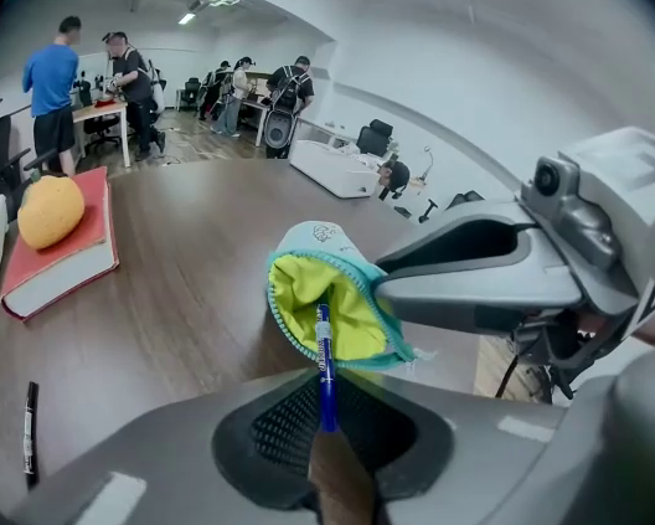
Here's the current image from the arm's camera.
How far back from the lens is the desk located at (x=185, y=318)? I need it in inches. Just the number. 6.7
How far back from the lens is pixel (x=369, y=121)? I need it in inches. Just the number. 99.1
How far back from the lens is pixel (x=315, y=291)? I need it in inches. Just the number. 4.9
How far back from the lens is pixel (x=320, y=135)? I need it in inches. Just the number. 109.2
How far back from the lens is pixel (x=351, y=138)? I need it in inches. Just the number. 97.7
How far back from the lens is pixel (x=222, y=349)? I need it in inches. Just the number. 6.5
